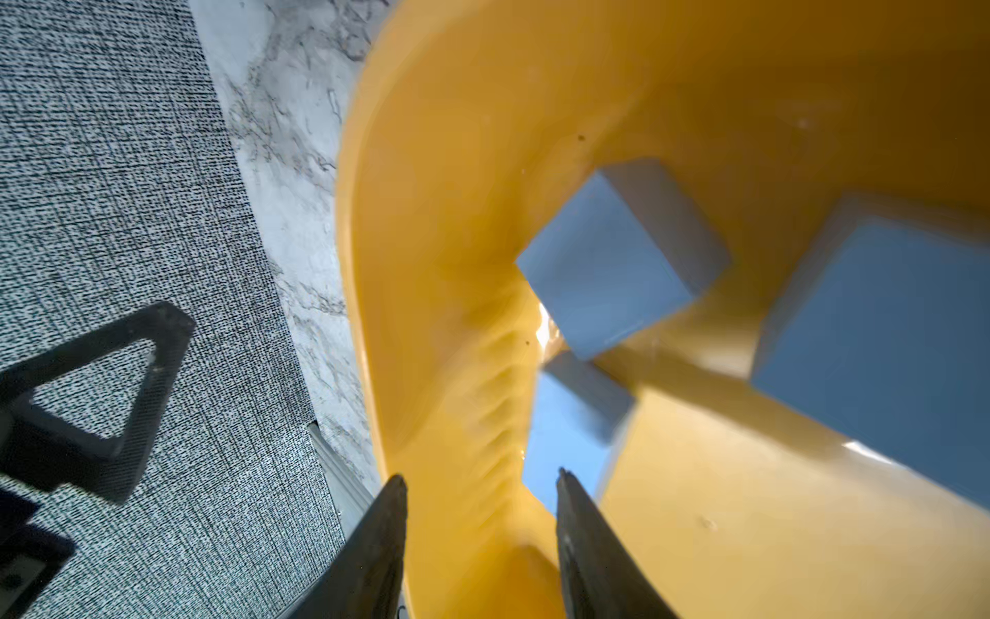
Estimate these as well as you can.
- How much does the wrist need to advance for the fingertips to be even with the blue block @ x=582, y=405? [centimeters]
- 1.8 centimeters
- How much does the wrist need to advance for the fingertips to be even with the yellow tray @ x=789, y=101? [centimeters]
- 1.3 centimeters
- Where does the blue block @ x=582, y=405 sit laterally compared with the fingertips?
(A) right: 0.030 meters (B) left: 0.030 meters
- (A) right: 0.030 meters
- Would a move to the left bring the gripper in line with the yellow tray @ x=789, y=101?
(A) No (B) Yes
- (A) No
